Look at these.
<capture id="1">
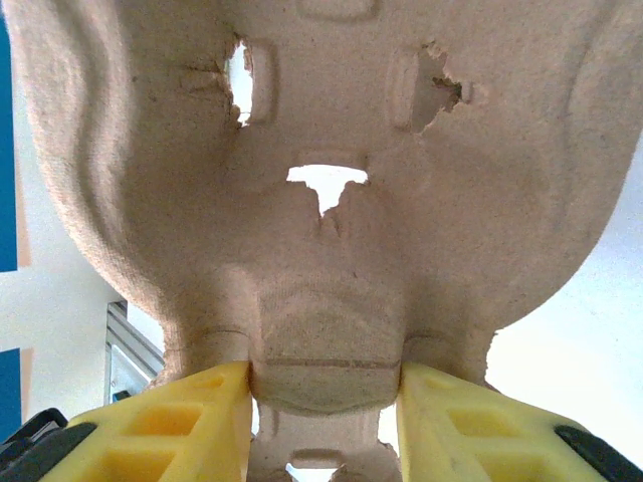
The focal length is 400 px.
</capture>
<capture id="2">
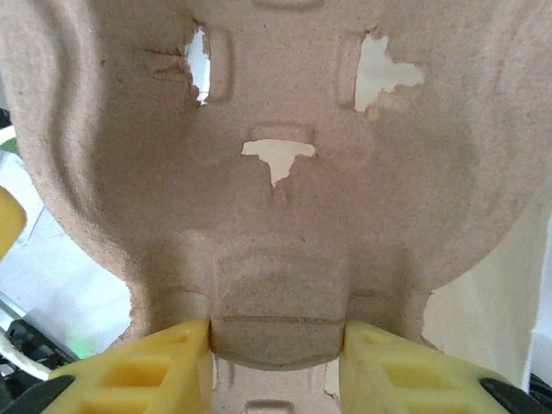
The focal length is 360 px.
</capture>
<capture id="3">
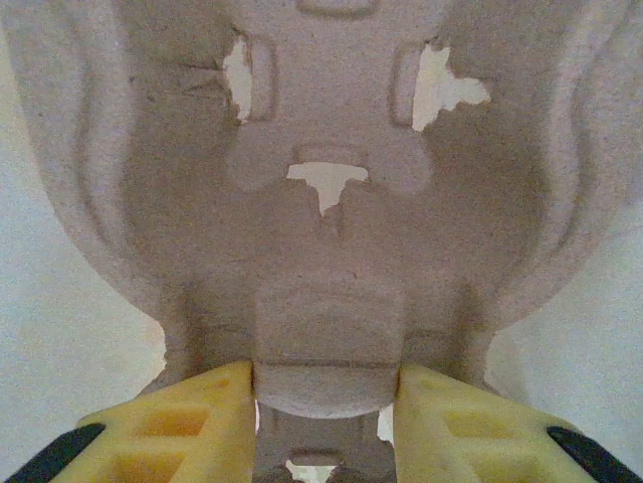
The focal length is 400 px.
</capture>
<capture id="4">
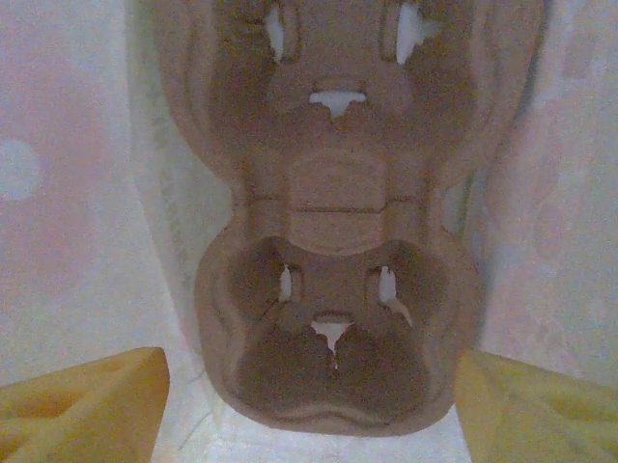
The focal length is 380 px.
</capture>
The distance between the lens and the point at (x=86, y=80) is 6.2 inches.
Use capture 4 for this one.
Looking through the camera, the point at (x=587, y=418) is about 2.7 inches away.
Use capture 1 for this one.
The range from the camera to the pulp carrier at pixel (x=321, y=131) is 3.3 inches.
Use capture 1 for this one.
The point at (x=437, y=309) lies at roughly 3.4 inches from the camera.
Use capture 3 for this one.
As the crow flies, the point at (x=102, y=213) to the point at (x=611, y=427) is 16.2 inches.
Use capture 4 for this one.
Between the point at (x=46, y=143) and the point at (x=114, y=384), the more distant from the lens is the point at (x=46, y=143).
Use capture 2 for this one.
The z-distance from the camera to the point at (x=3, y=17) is 2.4 inches.
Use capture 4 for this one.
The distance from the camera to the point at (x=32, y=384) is 2.8 inches.
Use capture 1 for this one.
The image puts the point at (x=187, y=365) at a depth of 3.4 inches.
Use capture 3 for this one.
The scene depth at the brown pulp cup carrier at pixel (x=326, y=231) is 3.3 inches.
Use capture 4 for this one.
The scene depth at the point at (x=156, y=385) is 3.5 inches.
